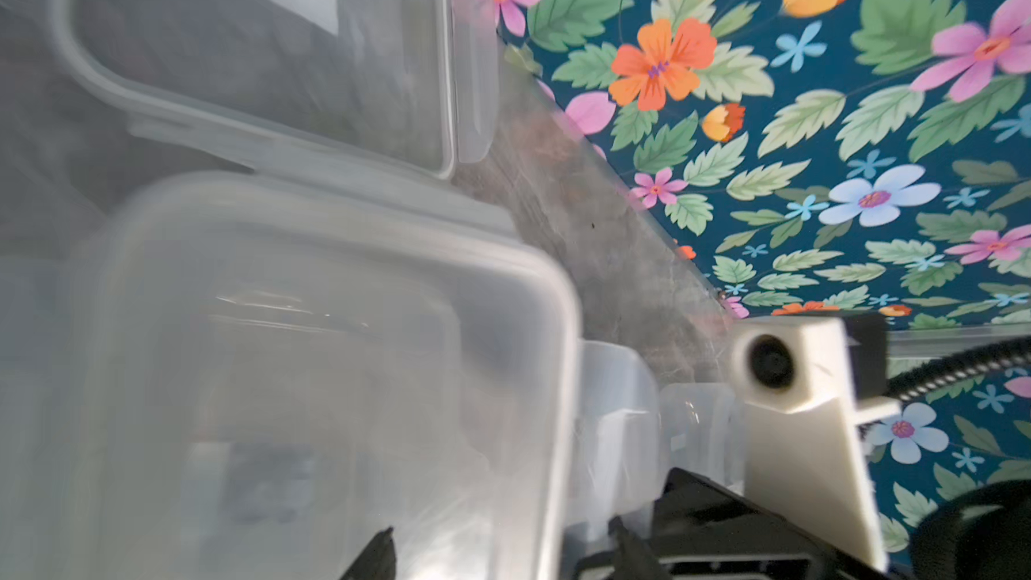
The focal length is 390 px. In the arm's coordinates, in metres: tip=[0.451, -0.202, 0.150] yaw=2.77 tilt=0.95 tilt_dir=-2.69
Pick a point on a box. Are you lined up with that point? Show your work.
Box: at (278, 371)
Where the gripper would land if lowered vertically: (325, 475)
Offset right in the picture ≈ -0.024 m
Offset up in the picture ≈ 0.046 m
Picture right, in the arm's axes = (cos(yaw), sin(yaw)) = (cos(2.77), sin(2.77)) = (-0.932, 0.363)
Picture up, in the arm's axes = (-sin(yaw), cos(yaw)) = (-0.363, -0.932)
Move = offset right · picture right + offset up · picture up = -0.024 · (-0.932, 0.363) + 0.046 · (-0.363, -0.932) = (0.006, -0.052) m
Goal = tip + move = (0.451, -0.202) + (0.006, -0.052) = (0.457, -0.254) m
Distance to move = √(0.006² + (-0.052)²) = 0.052 m
Lined up (within 0.02 m)? 0.052 ≥ 0.02, so no
